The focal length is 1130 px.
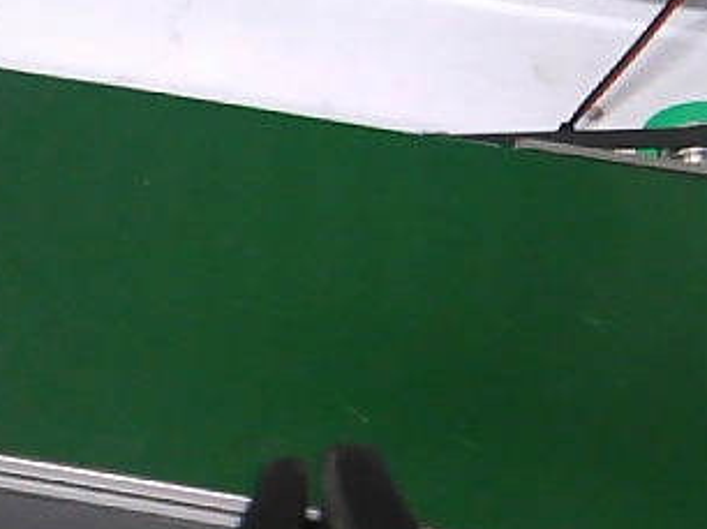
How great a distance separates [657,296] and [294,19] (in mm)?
239

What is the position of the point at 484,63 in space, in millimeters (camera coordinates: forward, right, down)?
(526, 60, -93)

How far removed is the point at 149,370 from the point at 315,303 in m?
0.056

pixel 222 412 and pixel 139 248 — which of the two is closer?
pixel 222 412

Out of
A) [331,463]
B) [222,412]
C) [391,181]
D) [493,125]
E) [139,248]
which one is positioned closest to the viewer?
[331,463]

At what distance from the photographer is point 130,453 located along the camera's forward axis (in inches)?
12.70

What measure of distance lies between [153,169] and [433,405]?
12.5 centimetres

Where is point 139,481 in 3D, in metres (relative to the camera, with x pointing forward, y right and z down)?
(0.320, -0.060, 0.061)

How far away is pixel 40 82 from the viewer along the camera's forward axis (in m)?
0.401

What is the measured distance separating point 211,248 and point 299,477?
26.2cm

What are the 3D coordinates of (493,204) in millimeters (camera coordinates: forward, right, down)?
(390, 48, -21)

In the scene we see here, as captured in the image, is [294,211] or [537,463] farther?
[294,211]

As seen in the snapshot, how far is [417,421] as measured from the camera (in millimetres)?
338

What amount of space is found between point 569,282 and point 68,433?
0.541 ft

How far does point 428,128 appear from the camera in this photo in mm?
499

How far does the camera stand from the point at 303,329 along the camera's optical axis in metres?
0.353

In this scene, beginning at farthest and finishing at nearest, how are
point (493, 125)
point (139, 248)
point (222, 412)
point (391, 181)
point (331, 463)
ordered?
1. point (493, 125)
2. point (391, 181)
3. point (139, 248)
4. point (222, 412)
5. point (331, 463)

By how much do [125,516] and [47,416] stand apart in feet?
0.119

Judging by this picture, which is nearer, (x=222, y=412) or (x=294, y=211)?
(x=222, y=412)

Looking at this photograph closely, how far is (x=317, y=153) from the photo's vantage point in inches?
15.55

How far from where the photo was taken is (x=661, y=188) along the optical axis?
40.0 cm

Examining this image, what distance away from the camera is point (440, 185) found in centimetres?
39.2

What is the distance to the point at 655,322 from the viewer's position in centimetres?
36.6
